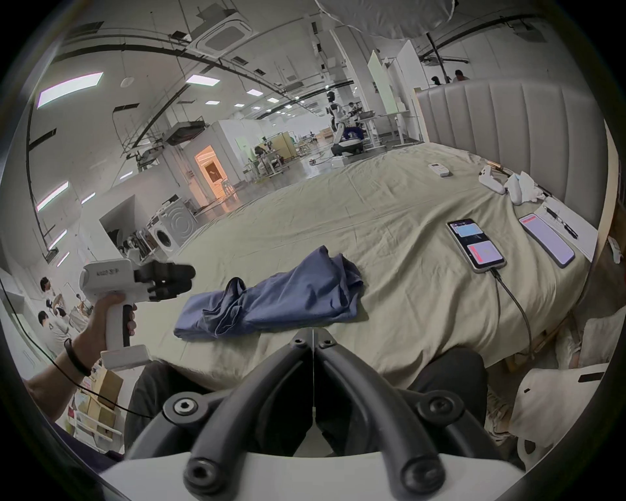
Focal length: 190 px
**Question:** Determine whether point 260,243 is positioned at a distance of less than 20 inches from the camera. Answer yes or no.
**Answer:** No

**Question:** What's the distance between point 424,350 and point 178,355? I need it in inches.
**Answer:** 19.5 inches

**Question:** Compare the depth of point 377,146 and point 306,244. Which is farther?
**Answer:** Point 377,146

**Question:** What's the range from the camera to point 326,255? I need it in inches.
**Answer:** 12.9 inches

